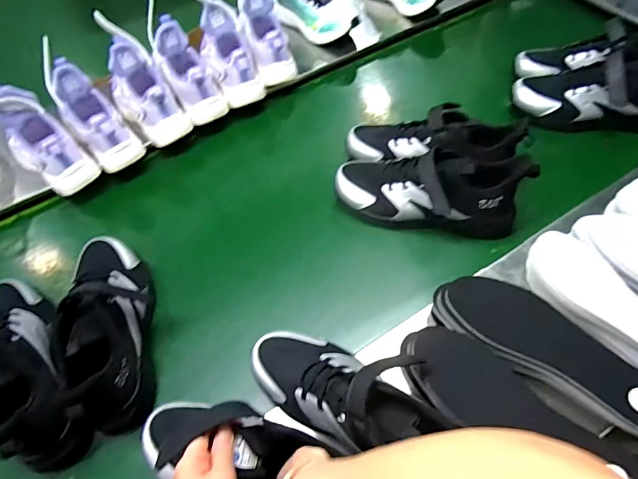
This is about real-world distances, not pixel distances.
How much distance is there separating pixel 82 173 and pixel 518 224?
764mm

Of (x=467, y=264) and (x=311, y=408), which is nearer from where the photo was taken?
(x=311, y=408)

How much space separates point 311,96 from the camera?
90.9 cm

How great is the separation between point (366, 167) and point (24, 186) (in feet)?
2.166

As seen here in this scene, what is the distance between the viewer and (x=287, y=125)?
0.872 meters

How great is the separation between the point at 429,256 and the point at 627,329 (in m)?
0.268

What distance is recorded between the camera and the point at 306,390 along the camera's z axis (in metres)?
0.444

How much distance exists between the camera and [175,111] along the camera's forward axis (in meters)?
0.799

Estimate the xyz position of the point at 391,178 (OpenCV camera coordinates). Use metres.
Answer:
(0.114, -0.095, 0.648)

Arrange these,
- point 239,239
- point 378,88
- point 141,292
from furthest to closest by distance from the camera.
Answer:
1. point 378,88
2. point 239,239
3. point 141,292

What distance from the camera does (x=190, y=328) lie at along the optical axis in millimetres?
611

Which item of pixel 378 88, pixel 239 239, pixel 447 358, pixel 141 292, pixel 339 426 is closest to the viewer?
pixel 339 426

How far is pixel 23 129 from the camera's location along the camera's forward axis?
73.1cm

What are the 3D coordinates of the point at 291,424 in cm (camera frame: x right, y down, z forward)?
(-3.5, 23.1, 50.6)

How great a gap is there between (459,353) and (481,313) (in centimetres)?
5.9

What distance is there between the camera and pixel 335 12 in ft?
2.946

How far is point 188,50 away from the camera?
79.1 centimetres

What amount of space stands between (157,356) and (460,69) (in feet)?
2.869

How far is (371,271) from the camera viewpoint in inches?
26.05

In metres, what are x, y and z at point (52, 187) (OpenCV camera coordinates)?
(-0.469, -0.091, 0.729)

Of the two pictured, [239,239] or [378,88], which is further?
[378,88]

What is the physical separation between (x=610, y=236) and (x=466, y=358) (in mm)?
288

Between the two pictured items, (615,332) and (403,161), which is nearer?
(615,332)
